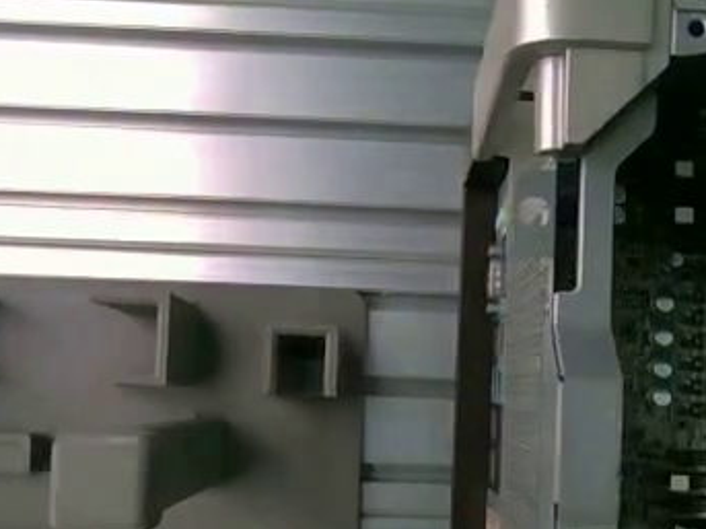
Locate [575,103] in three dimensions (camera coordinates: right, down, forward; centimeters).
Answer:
(5.9, -4.2, 22.0)

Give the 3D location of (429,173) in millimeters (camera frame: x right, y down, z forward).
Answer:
(36, -42, 391)

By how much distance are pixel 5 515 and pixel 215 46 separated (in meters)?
0.237

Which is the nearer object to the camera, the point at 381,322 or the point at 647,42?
the point at 647,42

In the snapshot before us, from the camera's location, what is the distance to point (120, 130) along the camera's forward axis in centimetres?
40.1

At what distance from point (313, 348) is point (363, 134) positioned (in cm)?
10.8

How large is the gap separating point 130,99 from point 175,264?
8.1 centimetres

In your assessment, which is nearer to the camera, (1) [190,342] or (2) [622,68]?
(2) [622,68]

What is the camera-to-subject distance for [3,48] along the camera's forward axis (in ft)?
1.343

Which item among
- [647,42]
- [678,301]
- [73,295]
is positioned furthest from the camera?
[73,295]

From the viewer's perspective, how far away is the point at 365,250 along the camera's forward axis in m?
0.387

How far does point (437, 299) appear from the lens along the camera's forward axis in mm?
382

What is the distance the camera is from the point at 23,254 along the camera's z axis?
1.295ft

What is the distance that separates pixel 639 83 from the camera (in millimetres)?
219

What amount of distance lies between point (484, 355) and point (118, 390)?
16.7 centimetres

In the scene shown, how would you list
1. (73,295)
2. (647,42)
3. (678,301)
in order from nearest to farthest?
(647,42)
(678,301)
(73,295)

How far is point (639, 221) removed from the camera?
14.16 inches

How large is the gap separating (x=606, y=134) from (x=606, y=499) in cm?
10.1

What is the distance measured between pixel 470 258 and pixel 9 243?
0.704ft

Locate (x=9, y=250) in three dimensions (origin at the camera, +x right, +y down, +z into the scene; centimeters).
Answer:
(-15.9, -0.6, 39.5)

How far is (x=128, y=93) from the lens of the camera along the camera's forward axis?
0.403 m

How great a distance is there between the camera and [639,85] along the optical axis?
0.219 m

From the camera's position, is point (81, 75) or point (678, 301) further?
point (81, 75)
